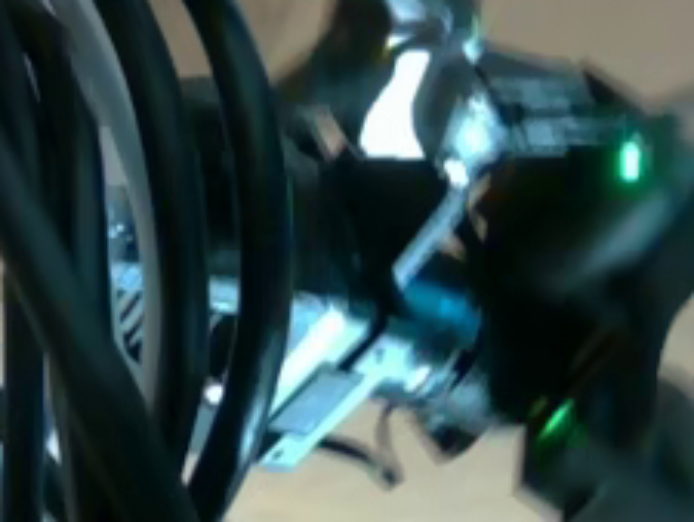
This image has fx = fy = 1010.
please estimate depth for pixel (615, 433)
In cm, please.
32.1cm

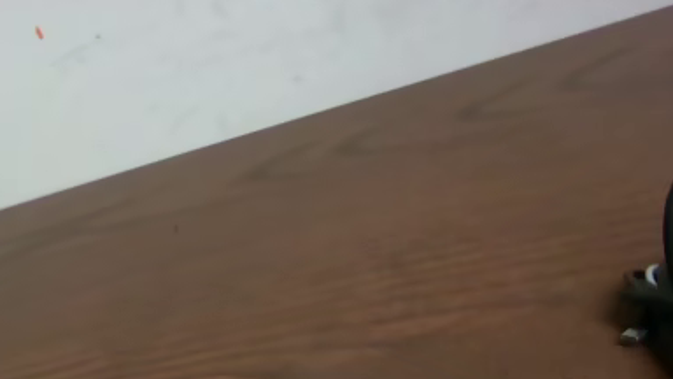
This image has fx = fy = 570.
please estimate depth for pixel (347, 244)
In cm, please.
40.8cm

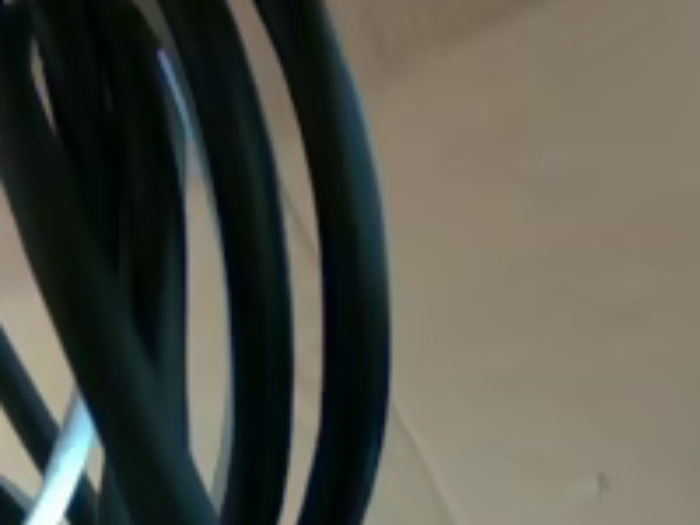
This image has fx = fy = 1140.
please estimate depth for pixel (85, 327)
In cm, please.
8.6cm

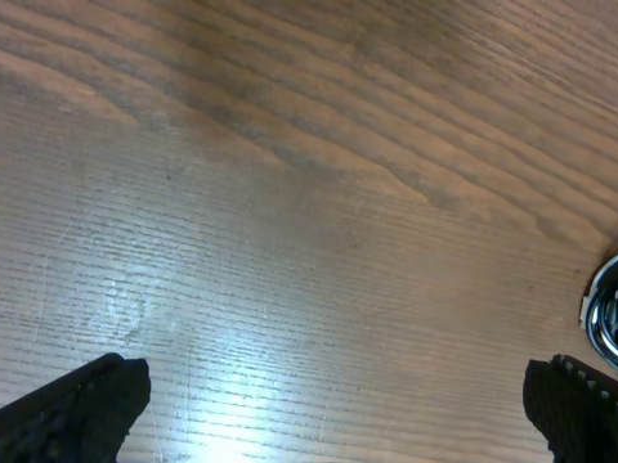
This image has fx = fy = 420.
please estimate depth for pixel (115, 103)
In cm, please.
20.3cm

